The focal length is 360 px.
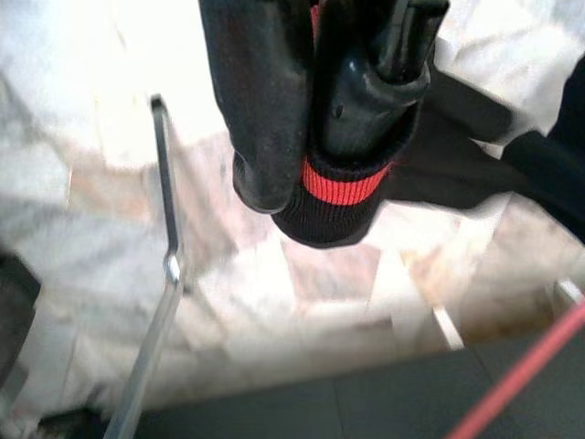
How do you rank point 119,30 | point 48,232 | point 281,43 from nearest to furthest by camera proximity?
point 281,43 < point 119,30 < point 48,232

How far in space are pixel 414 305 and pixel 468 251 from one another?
0.242 metres

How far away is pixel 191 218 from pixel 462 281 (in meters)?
0.828

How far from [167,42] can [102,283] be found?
68.2cm

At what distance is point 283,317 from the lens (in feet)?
3.778

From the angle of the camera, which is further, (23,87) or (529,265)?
(529,265)

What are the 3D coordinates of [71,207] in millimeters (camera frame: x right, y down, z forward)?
(-554, -44, 903)

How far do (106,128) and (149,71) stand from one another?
0.168 m

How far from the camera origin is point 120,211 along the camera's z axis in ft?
3.008

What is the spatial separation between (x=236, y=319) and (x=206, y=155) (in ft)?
1.792

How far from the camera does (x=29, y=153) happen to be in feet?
2.719

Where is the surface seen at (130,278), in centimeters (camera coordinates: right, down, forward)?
(-46.4, 15.2, 103.0)

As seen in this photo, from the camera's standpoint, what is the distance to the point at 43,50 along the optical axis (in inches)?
28.15

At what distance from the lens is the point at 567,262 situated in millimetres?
1125

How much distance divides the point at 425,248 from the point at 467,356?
0.988ft

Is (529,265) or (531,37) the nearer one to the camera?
(531,37)

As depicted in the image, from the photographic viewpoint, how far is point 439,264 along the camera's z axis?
107.9cm

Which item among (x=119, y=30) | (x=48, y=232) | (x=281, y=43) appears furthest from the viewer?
(x=48, y=232)

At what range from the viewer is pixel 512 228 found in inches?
40.70

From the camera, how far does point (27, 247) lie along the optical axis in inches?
37.59

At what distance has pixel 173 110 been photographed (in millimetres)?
791

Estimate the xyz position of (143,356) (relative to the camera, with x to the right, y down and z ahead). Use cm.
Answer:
(-18.8, 16.5, 45.5)

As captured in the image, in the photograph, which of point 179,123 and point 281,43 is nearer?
point 281,43
